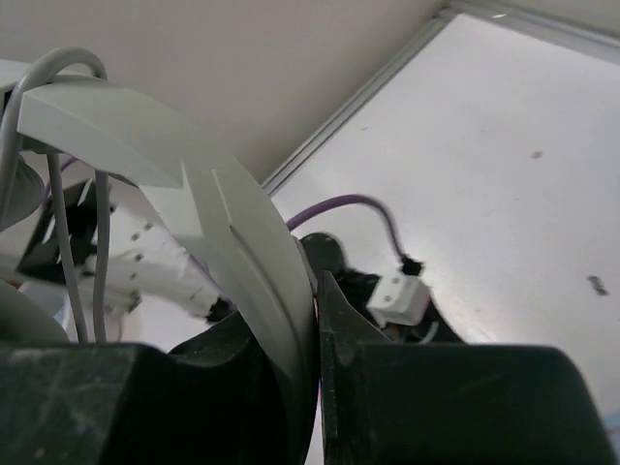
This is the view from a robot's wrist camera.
If I drew a straight line from point (443, 302) to the headphones at (194, 183), how long would it be?

0.558 meters

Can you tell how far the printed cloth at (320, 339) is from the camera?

No printed cloth in view

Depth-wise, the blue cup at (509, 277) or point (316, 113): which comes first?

No blue cup in this image

Which is closer to where the photo was taken from, point (154, 251) or point (303, 21)?

Point (154, 251)

